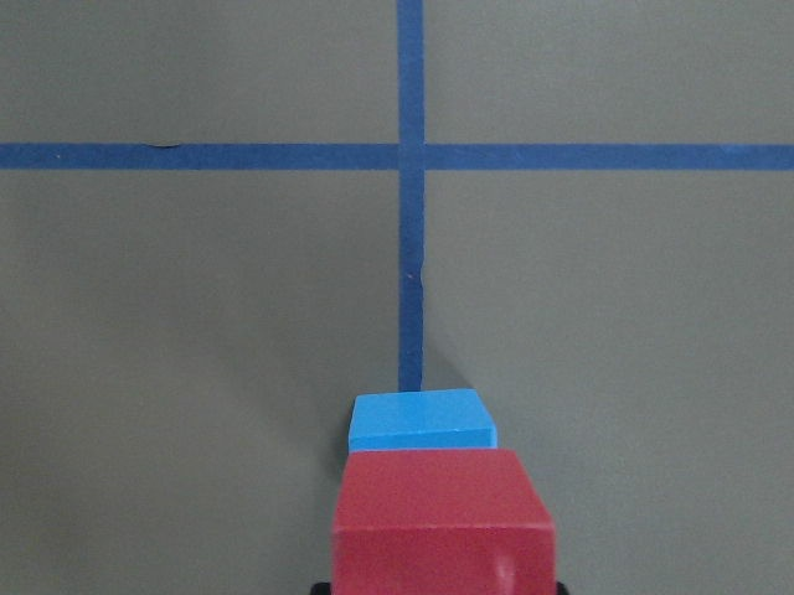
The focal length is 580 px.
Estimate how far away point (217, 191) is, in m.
0.23
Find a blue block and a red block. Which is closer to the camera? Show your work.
Blue block: at (423, 423), depth ≈ 20.0 cm
Red block: at (441, 520), depth ≈ 13.4 cm
Depths: 13.4 < 20.0
Closer to the camera: red block
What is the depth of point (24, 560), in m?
0.24
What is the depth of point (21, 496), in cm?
23.9
